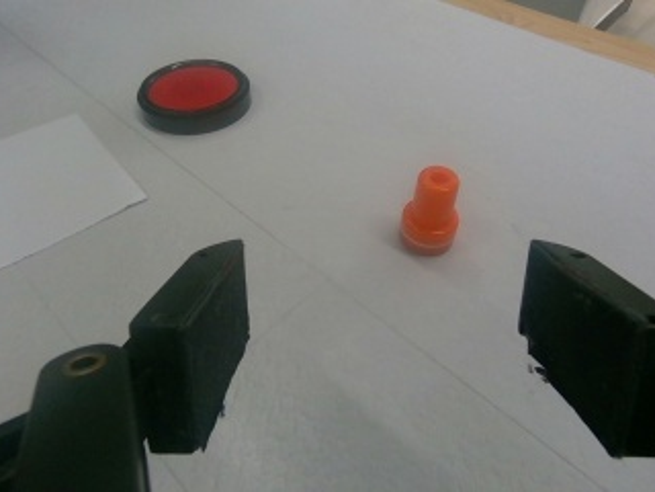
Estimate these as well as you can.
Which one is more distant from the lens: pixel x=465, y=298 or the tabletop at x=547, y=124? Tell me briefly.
The tabletop at x=547, y=124, it's more distant.
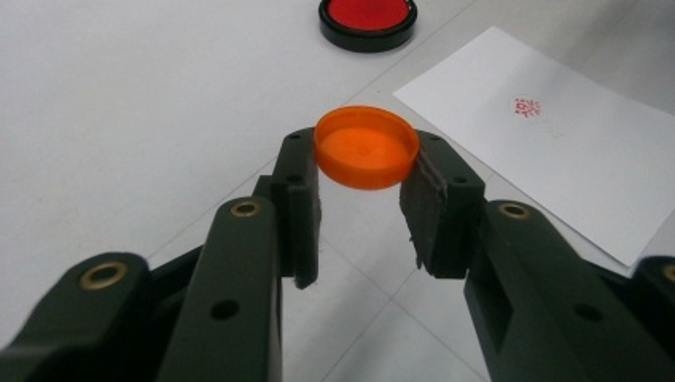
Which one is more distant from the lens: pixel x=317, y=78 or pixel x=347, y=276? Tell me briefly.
Pixel x=317, y=78, it's more distant.
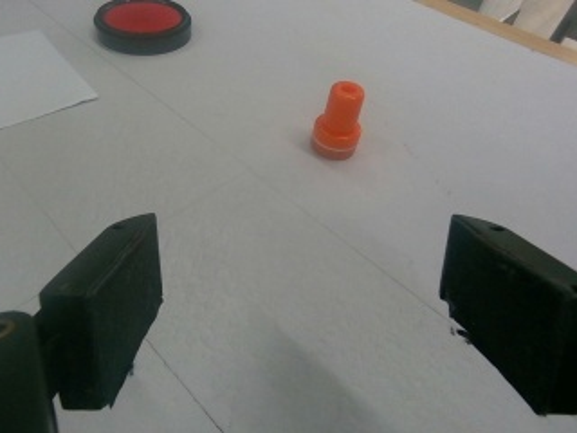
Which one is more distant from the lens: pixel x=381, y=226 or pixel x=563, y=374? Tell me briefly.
Pixel x=381, y=226, it's more distant.
